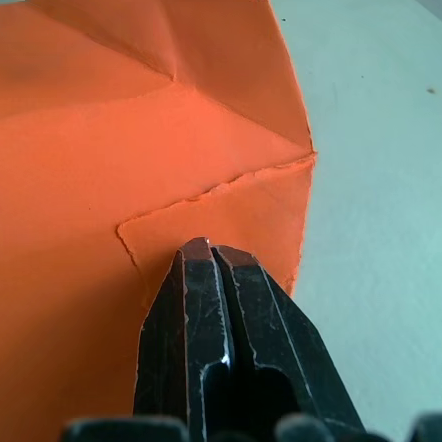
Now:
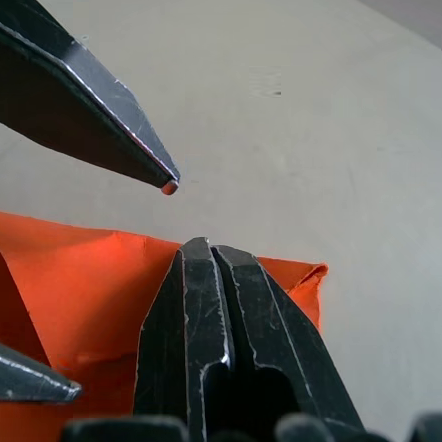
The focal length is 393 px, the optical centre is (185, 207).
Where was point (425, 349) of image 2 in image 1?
[373, 207]
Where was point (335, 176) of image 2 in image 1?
[322, 87]
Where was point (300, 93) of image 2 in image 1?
[302, 24]
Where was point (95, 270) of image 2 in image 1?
[127, 116]
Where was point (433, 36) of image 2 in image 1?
out of view
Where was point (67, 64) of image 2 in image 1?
out of view
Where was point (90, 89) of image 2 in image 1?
out of view
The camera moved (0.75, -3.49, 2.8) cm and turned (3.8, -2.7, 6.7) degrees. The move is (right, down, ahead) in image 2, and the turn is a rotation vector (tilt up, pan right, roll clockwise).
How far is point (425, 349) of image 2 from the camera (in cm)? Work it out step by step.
In image 1: (373, 207)
Lens distortion: small
Without the rotation = (373, 207) rotated by (-3.8, 2.7, -6.7) degrees = (397, 210)
Shift in y = 210 − 349 = -139 px
Pixels from centre = 210 − 207 = 3 px
Depth = (focal length × move down − pixels from centre × move ahead) / shift = (393 × (-3.49) − 3 × 2.8) / (-139) = (-1371.57 − 8.4) / (-139) = -1379.97 / (-139) = 9.9 cm
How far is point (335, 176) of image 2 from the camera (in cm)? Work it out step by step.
In image 1: (322, 87)
Lens distortion: small
Without the rotation = (322, 87) rotated by (-3.8, 2.7, -6.7) degrees = (327, 97)
Shift in y = 97 − 176 = -79 px
Pixels from centre = 97 − 207 = -110 px
Depth = (focal length × move down − pixels from centre × move ahead) / shift = (393 × (-3.49) − (-110) × 2.8) / (-79) = (-1371.57 − (-308)) / (-79) = -1063.57 / (-79) = 13.5 cm
